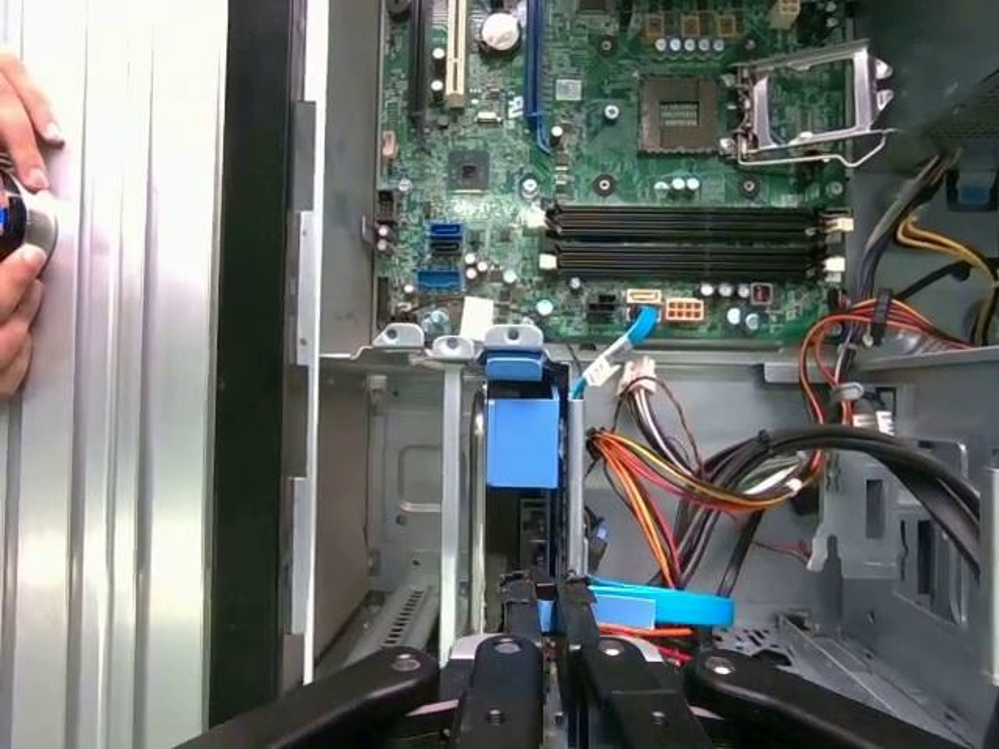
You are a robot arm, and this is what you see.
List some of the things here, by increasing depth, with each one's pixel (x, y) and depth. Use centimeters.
1. blue plastic latch: [500, 365], 18.0 cm
2. blue plastic latch: [522, 434], 18.4 cm
3. blue plastic latch: [974, 188], 32.8 cm
4. green motherboard: [564, 167], 32.9 cm

